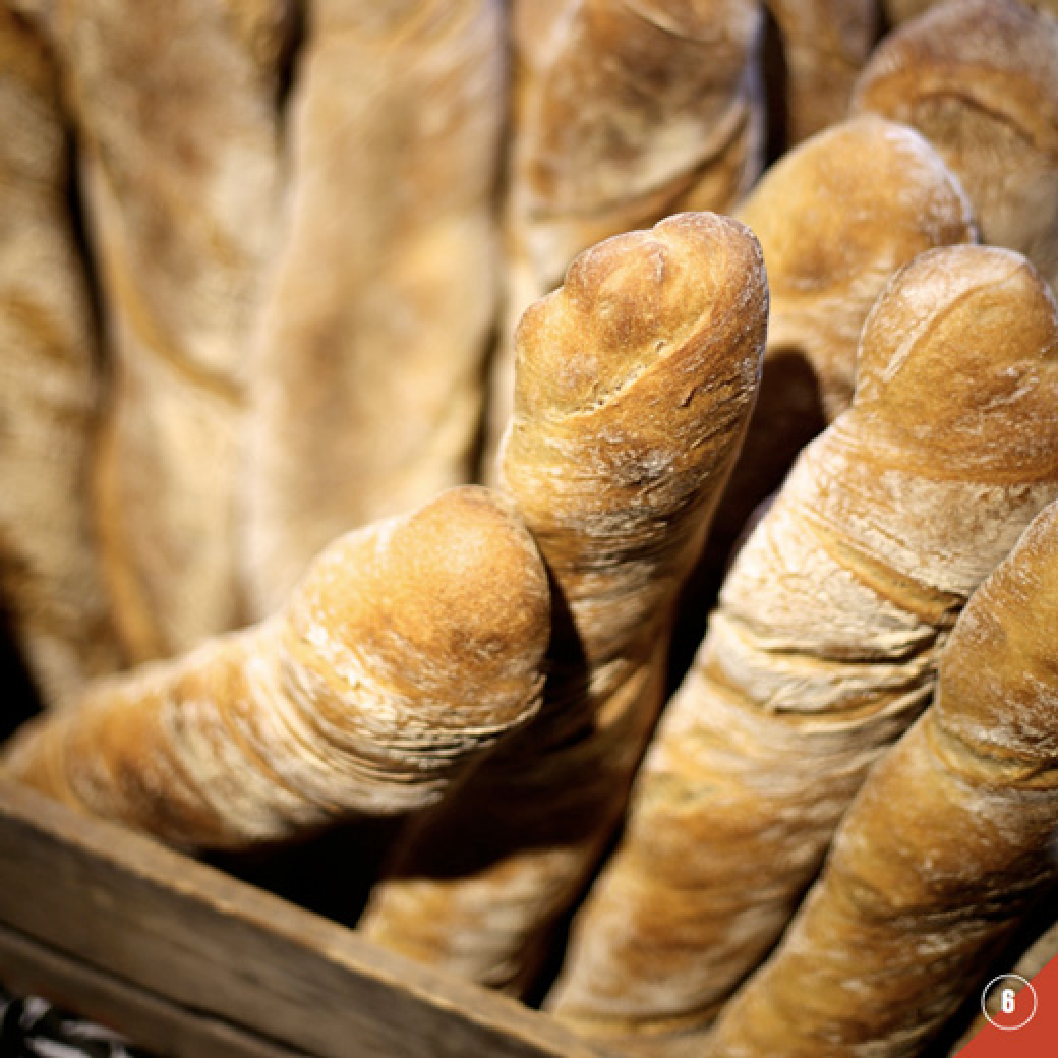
- the crusty bread loaf located at 607,562 distance from viewpoint: 55.9 centimetres
